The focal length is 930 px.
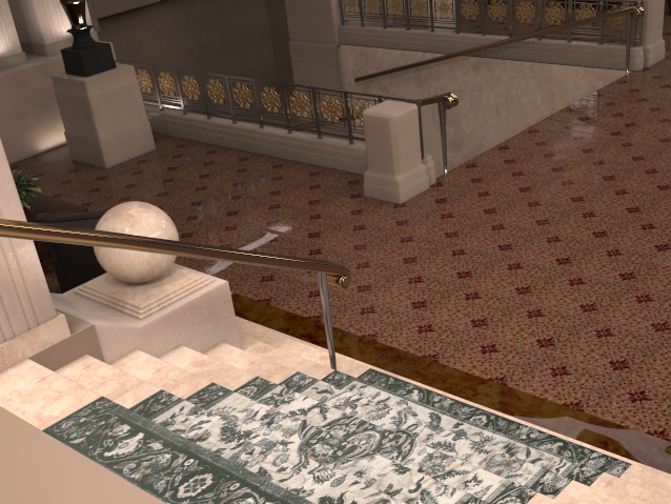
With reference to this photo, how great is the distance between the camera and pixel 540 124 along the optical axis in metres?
10.3

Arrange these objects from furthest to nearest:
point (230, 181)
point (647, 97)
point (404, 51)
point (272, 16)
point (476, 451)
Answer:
point (272, 16) → point (404, 51) → point (647, 97) → point (230, 181) → point (476, 451)

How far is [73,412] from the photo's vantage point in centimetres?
424

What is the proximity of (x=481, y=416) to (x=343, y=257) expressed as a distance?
9.25 feet

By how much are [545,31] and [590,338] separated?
689 centimetres

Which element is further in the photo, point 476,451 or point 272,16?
point 272,16

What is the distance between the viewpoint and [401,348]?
6313 millimetres

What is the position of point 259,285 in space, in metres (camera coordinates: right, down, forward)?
(-0.61, 0.27, 7.48)

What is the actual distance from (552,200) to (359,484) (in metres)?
5.17

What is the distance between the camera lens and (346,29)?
48.5 feet

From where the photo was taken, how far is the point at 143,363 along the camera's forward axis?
16.8 ft

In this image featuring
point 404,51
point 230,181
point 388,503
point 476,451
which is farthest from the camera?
point 404,51

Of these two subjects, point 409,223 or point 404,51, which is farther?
point 404,51

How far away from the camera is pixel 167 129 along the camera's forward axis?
1155cm

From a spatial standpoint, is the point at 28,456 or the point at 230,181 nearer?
the point at 28,456

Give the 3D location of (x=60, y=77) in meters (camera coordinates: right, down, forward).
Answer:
(-3.01, -1.88, 10.63)

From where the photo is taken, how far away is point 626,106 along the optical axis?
10513 millimetres

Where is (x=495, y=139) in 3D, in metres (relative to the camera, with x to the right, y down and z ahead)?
(2.29, -1.58, 13.51)

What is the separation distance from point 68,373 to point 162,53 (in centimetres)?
1750

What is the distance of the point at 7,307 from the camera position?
468 cm

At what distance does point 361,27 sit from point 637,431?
10.5m

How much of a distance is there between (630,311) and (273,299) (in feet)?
8.73

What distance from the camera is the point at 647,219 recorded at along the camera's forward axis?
7754mm
